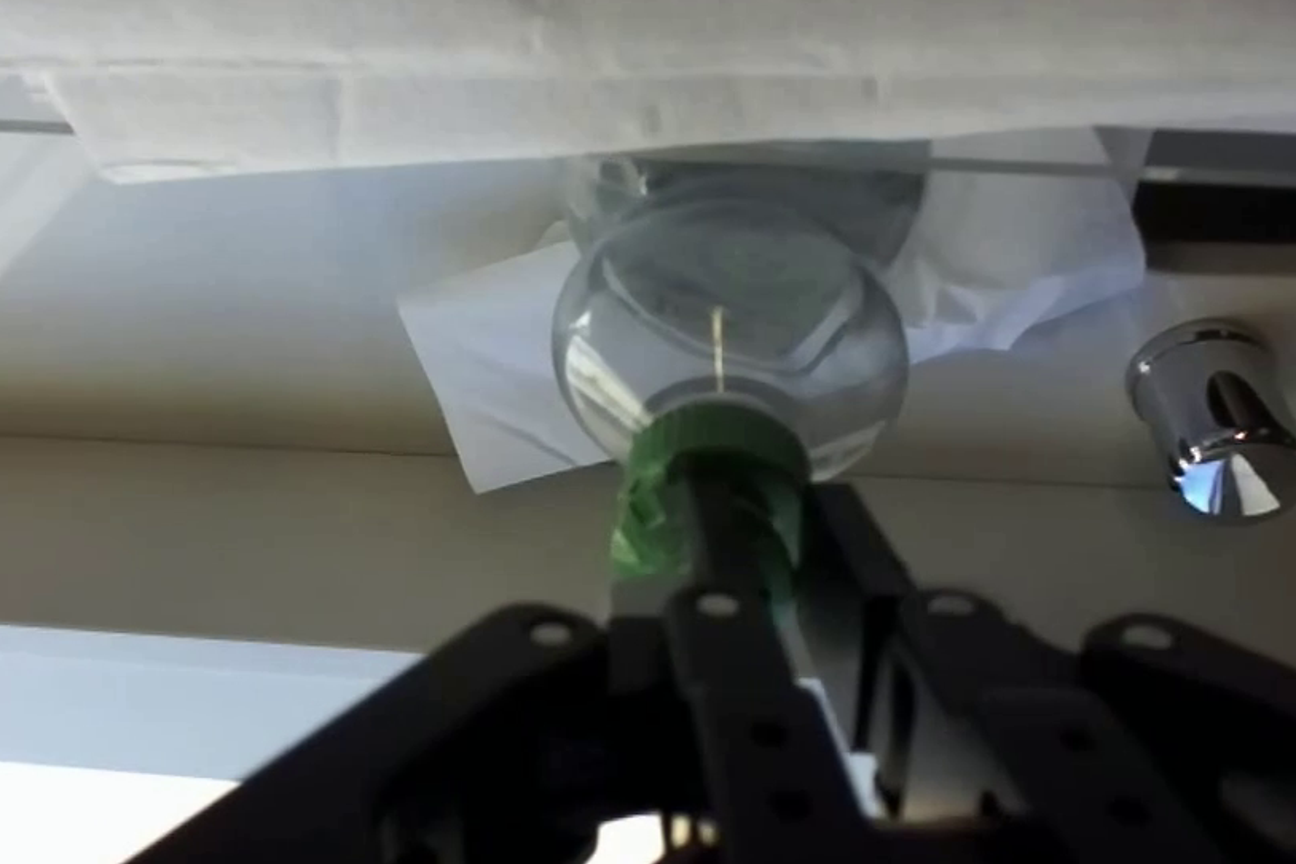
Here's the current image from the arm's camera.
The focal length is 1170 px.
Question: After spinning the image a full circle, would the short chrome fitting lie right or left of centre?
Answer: Right.

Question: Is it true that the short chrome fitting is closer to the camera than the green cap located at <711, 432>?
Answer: No.

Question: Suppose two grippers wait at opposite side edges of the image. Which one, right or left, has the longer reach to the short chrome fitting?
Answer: Left.

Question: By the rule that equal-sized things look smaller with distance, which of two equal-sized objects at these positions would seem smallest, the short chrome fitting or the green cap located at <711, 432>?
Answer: The short chrome fitting.

